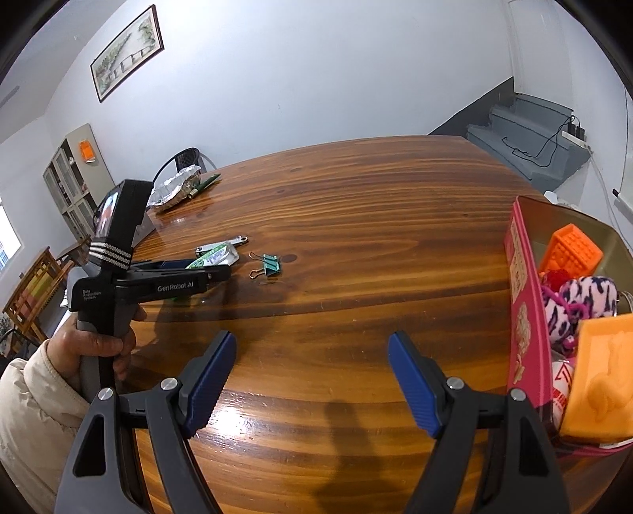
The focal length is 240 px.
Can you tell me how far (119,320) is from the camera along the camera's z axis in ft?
0.519

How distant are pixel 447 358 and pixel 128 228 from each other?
265mm

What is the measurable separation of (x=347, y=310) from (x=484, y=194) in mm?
299

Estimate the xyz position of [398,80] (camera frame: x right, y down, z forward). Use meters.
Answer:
(0.608, -1.324, 1.238)

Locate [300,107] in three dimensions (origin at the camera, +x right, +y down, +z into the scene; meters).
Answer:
(-0.083, -1.212, 1.526)

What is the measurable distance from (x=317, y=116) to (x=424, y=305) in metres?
1.800

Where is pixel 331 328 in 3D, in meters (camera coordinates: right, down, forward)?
(0.017, 0.048, 0.195)

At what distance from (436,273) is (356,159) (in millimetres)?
369

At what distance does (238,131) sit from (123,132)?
152.9 cm

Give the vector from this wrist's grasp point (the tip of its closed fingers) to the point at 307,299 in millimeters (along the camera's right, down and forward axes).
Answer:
(-5, -9, 95)

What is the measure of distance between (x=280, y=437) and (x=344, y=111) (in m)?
1.876

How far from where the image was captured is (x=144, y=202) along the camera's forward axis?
0.162m

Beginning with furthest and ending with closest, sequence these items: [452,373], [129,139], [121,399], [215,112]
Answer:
[129,139], [215,112], [452,373], [121,399]

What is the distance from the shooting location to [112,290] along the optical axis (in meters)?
0.142

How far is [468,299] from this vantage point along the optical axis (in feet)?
0.594

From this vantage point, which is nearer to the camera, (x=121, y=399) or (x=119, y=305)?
(x=121, y=399)

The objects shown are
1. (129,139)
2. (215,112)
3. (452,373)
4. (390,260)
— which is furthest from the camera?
(129,139)

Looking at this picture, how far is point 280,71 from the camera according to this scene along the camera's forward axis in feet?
4.384

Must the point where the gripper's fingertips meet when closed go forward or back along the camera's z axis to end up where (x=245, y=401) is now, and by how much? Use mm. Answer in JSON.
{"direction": "forward", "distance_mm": 31}

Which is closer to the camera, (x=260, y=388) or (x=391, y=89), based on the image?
(x=260, y=388)

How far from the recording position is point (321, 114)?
60.53 inches

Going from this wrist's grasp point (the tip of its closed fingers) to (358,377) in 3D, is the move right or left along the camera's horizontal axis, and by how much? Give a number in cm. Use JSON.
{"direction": "right", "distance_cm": 3.3}

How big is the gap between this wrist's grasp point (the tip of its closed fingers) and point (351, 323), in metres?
0.074

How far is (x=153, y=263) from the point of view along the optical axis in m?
0.244

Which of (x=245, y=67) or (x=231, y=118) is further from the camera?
(x=231, y=118)

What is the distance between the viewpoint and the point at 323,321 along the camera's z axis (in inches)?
7.99

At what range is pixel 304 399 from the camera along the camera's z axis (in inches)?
6.08
